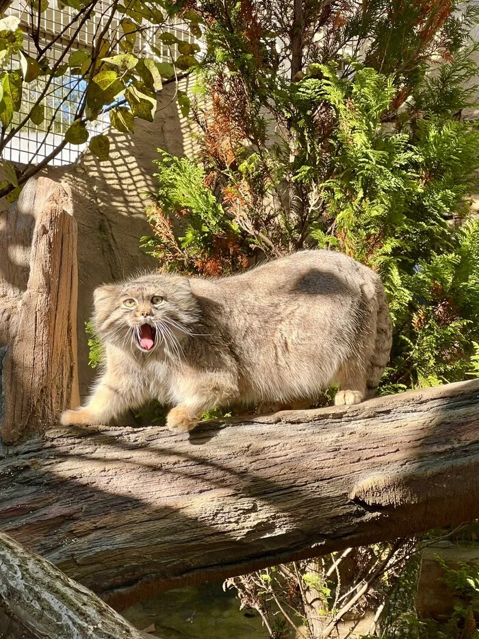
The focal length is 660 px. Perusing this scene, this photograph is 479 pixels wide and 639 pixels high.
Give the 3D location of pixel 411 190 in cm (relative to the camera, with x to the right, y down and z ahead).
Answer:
(118, -88, 456)

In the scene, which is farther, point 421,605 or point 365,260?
point 421,605

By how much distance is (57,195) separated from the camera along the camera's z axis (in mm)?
3131

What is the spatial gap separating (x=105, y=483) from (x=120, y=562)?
318 millimetres

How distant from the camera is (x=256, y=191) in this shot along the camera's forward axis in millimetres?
5230

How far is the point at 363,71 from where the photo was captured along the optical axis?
4551 millimetres

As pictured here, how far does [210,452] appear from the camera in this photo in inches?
115

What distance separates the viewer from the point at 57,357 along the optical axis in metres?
3.03

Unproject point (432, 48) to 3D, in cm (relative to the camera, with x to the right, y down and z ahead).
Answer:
(160, -224, 547)

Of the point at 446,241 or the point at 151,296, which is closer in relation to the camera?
the point at 151,296

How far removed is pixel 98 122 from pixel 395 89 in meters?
3.19

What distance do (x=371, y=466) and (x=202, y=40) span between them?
4355mm

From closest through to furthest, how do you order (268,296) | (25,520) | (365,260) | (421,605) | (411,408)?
(25,520)
(411,408)
(268,296)
(365,260)
(421,605)

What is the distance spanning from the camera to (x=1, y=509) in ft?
8.48

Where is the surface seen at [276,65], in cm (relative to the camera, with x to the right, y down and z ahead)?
(30, -203, 530)

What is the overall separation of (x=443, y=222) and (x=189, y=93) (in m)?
3.60

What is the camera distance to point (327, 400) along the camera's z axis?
14.9ft

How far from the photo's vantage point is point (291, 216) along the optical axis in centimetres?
535

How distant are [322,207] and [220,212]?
0.80 metres

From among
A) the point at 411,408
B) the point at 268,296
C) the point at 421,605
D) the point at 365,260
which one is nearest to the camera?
the point at 411,408

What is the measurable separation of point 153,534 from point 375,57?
13.5 feet

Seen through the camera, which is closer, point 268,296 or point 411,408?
point 411,408

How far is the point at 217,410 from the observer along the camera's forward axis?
15.6 ft
